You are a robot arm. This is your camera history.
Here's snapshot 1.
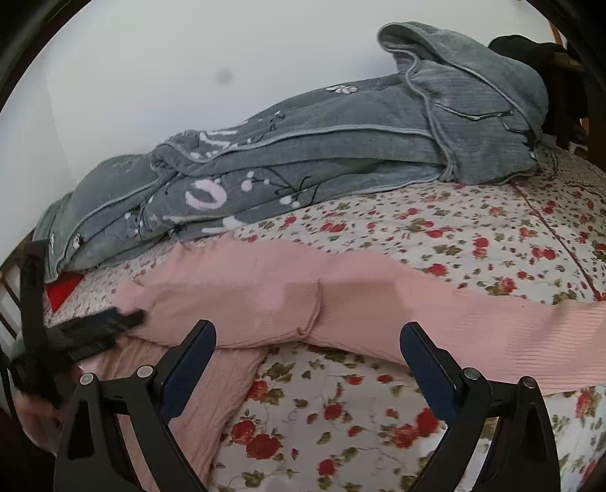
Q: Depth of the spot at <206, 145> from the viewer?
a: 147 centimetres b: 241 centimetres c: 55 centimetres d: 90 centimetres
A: c
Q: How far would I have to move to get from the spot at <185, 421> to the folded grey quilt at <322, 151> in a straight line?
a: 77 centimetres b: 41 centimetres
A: b
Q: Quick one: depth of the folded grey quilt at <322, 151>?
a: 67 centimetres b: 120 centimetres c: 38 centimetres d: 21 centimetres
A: c
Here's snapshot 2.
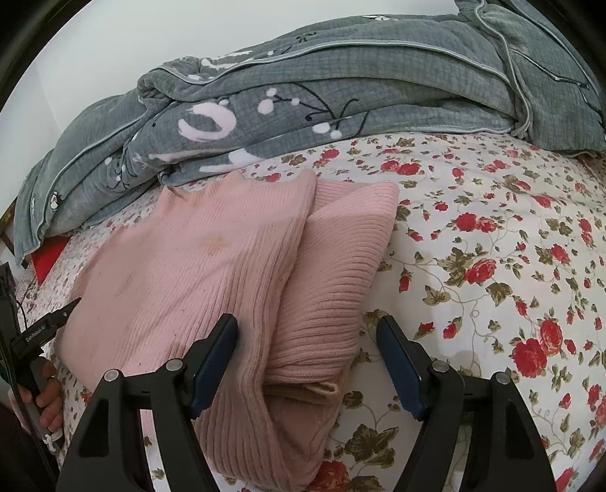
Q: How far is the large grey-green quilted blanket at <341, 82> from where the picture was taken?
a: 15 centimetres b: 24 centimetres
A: b
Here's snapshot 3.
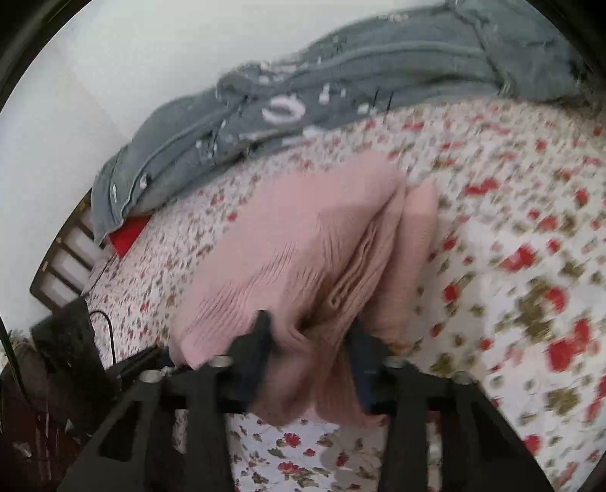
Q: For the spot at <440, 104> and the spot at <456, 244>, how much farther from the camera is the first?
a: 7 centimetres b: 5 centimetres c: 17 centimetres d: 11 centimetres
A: c
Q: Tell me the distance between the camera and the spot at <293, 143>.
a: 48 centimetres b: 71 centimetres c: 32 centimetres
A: a
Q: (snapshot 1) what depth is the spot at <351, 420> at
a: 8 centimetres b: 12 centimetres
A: b
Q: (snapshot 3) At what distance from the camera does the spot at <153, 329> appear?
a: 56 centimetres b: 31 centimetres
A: b
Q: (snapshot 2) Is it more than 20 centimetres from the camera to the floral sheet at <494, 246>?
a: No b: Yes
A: a
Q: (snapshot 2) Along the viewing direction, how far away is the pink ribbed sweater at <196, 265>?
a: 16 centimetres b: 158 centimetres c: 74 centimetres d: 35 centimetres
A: a
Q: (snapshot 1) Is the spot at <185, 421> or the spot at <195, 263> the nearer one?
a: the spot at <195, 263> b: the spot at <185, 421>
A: b
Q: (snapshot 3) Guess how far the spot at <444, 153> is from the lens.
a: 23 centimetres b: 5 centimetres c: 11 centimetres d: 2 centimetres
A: a
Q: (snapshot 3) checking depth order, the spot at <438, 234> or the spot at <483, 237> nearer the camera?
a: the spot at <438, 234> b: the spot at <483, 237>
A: b
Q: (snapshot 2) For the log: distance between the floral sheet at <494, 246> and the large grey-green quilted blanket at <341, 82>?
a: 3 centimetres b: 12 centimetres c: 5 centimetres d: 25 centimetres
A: d
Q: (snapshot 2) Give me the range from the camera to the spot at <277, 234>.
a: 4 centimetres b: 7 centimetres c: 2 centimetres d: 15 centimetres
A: d
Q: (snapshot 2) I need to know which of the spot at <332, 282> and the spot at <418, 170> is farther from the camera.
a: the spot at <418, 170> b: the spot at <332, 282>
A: a
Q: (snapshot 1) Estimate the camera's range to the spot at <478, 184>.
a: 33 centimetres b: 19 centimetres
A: a
